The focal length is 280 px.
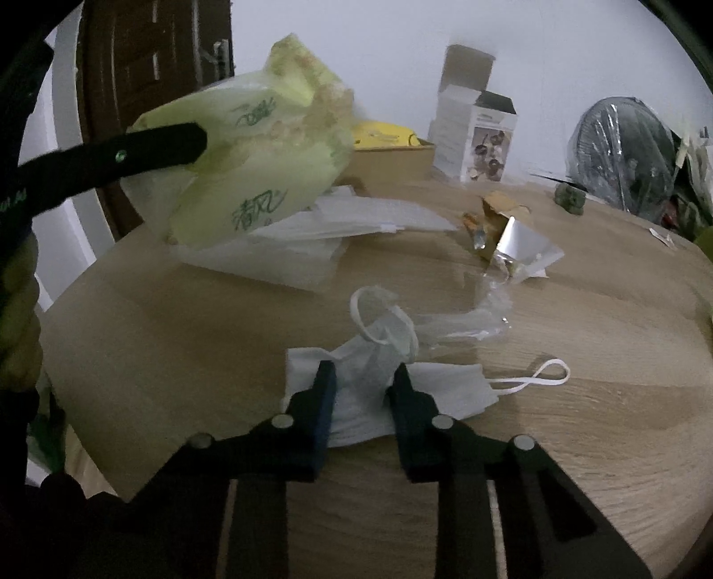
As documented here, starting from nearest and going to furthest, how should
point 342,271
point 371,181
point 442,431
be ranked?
1. point 442,431
2. point 342,271
3. point 371,181

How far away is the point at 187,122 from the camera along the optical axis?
0.260 ft

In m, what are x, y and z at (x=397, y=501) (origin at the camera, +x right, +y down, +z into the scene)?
(0.015, 0.083, 0.088)

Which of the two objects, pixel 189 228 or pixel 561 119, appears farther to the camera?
pixel 561 119

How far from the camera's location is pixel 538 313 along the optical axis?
6.39 inches

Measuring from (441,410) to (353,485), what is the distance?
0.05m

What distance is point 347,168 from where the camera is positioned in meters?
0.33

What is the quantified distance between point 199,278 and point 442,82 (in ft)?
1.38

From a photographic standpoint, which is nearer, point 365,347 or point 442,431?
point 442,431

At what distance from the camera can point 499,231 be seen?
0.575 feet

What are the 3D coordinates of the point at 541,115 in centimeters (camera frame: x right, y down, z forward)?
(48.2, -48.9, 48.5)

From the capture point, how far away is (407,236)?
0.24 metres

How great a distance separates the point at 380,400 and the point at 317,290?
10.2 centimetres

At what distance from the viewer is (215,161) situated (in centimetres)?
9.5

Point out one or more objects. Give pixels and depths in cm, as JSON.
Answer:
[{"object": "table", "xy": [178, 356], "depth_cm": 14.7}, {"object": "face mask", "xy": [445, 387], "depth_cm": 11.9}]

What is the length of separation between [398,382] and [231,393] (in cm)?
9.0

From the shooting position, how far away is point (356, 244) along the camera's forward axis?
236mm

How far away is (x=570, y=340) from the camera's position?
141mm
